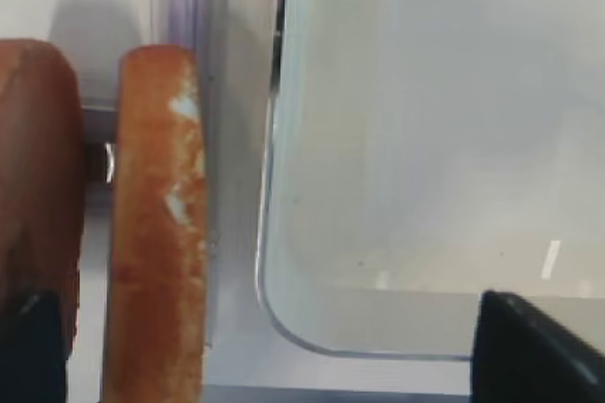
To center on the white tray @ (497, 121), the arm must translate right.
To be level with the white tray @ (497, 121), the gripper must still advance 4.1 in.
